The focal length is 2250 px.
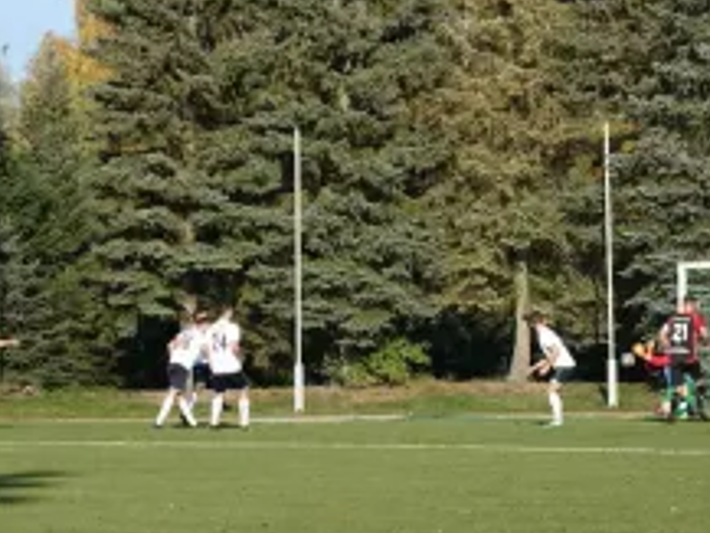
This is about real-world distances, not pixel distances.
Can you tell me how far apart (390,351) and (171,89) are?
9917mm

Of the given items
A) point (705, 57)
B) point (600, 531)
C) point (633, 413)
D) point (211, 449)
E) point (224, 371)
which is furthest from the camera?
point (705, 57)

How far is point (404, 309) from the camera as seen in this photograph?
63.6 m

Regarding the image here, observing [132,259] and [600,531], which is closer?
[600,531]

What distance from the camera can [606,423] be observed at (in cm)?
3994

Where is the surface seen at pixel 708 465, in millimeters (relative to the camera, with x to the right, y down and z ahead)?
(3851, 2173, 24562)

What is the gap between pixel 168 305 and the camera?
2581 inches

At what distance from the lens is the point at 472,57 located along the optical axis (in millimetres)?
65339

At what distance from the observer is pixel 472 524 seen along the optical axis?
1711 cm

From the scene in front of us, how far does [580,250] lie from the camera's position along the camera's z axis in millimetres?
64267

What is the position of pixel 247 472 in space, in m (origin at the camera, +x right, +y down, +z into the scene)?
(-1.18, 2.26, 24.96)

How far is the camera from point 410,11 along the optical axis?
6495 centimetres

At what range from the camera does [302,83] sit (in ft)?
214

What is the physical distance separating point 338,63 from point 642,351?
24562 mm

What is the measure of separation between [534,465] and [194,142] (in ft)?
135

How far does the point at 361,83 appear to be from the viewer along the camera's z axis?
64.4 m

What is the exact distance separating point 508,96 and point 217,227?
364 inches

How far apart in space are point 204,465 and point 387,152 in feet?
125

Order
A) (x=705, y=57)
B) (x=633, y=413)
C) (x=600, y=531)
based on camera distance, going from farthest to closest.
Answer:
(x=705, y=57), (x=633, y=413), (x=600, y=531)

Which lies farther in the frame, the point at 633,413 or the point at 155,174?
the point at 155,174

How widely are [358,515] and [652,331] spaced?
42.3 meters

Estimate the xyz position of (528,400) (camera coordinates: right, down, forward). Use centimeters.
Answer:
(425, 328, 5521)
